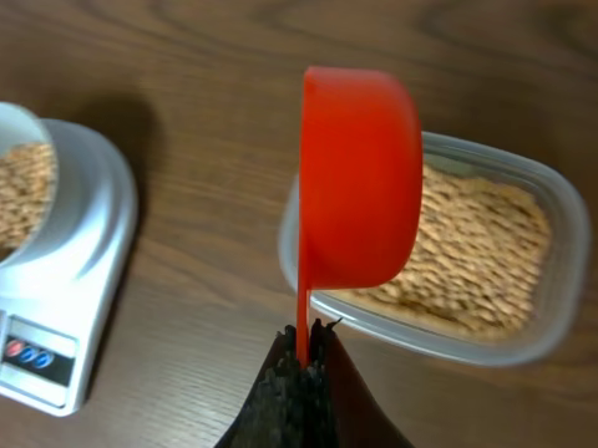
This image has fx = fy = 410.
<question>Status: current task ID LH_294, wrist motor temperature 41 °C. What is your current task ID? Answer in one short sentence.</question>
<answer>My current task ID is LH_294.</answer>
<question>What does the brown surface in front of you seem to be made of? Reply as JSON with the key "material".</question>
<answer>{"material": "wood"}</answer>
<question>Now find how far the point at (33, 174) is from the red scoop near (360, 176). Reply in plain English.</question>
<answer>Going straight from the red scoop near (360, 176) to the point at (33, 174) covers 30.2cm.</answer>
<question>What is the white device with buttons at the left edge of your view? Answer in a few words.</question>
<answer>A kitchen scale</answer>
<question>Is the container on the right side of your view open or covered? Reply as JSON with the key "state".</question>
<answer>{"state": "open"}</answer>
